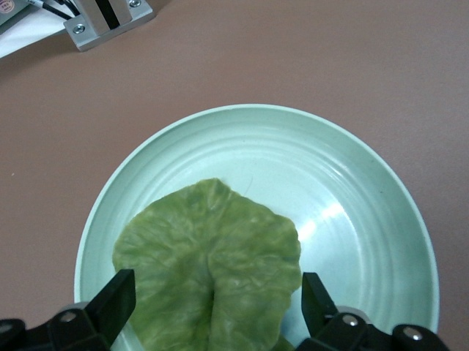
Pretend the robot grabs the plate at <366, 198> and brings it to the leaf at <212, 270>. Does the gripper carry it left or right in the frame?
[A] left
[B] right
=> [A] left
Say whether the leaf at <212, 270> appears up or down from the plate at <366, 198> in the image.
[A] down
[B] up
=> [A] down
